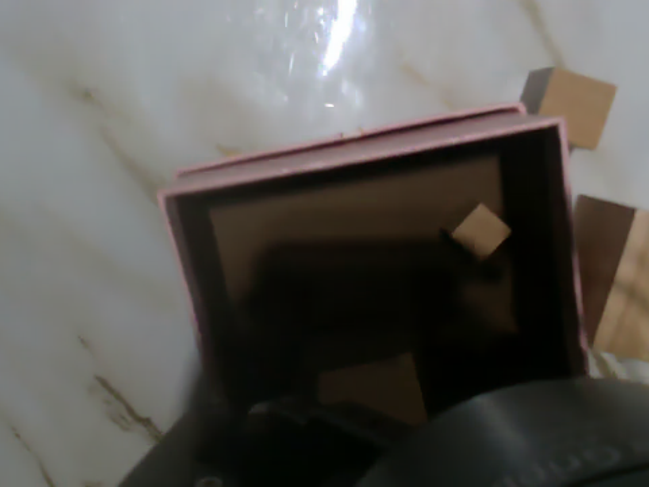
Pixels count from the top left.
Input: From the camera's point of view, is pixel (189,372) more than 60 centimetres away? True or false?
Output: false
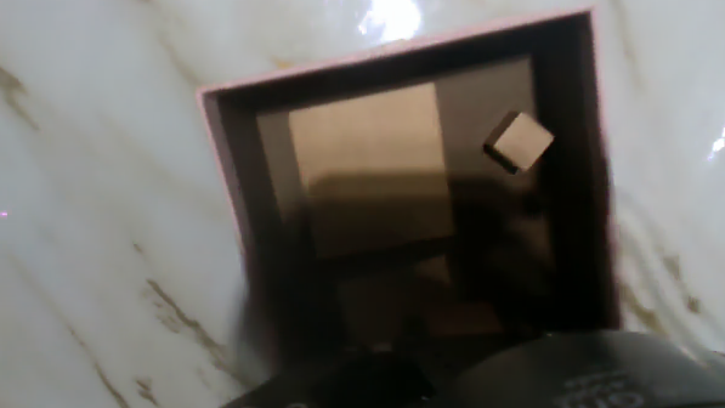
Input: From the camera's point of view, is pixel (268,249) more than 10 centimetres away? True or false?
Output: true
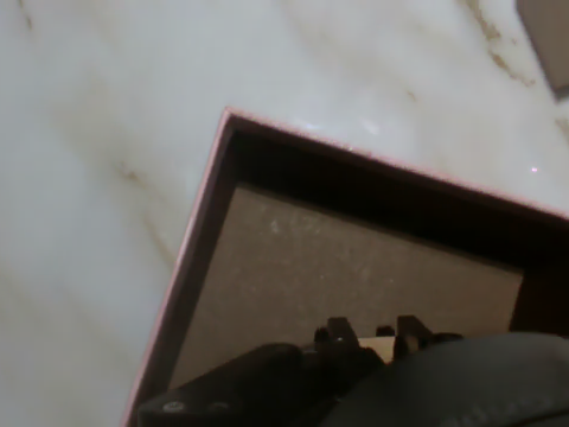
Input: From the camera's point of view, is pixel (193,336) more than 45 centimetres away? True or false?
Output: false
